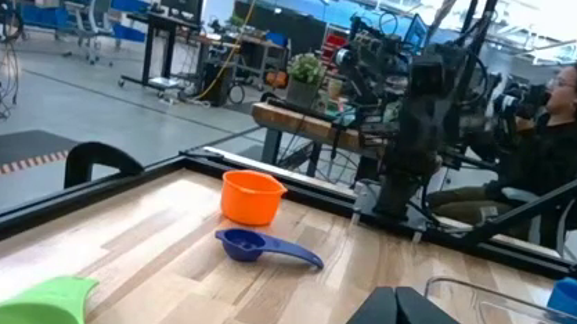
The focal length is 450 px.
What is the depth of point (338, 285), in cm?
53.4
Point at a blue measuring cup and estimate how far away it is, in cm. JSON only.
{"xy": [248, 243], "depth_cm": 54.1}
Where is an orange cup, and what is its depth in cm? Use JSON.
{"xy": [253, 191], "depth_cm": 60.6}
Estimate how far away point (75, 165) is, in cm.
62.3
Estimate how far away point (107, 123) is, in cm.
385.1
